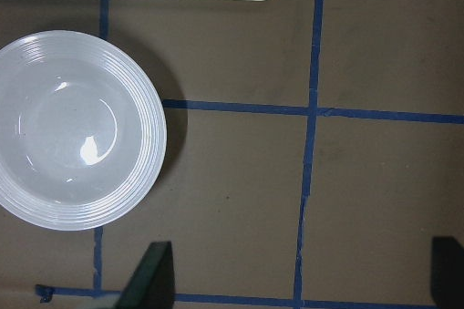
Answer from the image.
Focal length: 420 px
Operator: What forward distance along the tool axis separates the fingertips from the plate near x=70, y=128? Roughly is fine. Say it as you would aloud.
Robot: Thirteen inches
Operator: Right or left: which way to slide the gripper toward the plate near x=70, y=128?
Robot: Left
